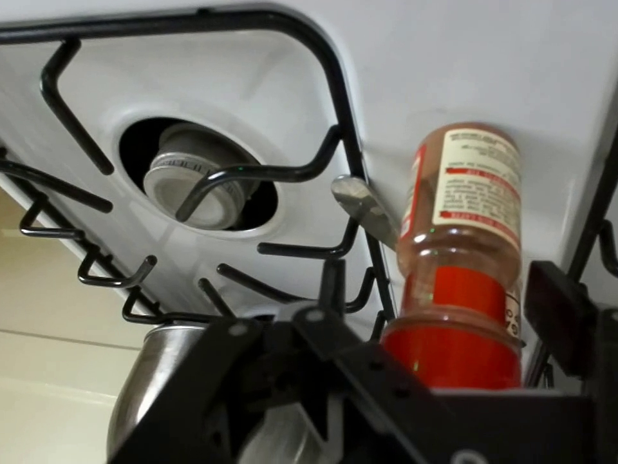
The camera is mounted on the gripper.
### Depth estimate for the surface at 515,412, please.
approx. 3.5 in

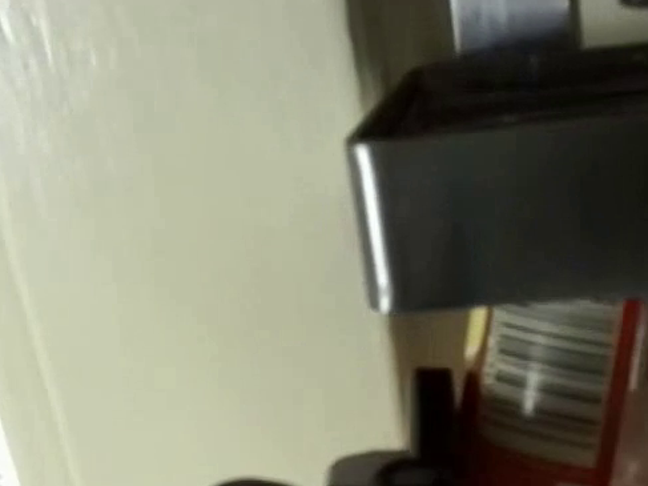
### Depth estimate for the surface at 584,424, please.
approx. 5.6 in

